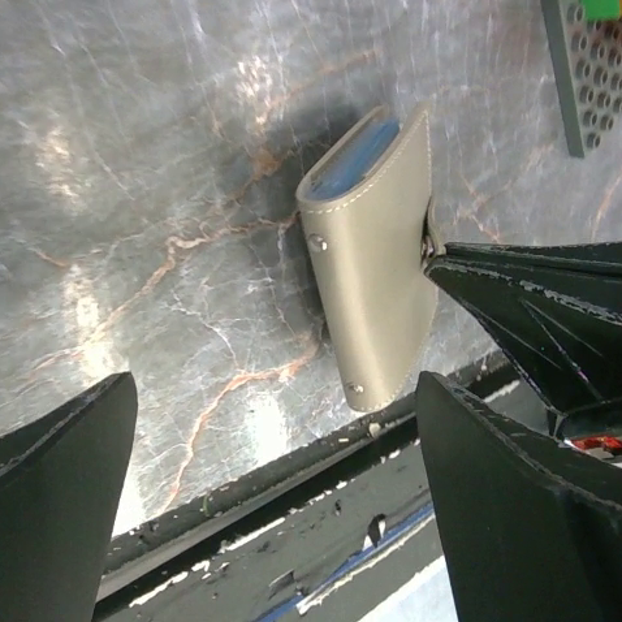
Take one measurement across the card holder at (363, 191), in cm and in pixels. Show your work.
True span ≈ 11.4 cm
Edge pixels: (359, 122), (383, 406)
Span in the image = √((383 − 359)² + (406 − 122)²) = 285 px
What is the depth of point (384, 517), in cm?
33.7
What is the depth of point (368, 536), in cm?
33.1
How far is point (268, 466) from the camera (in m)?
0.265
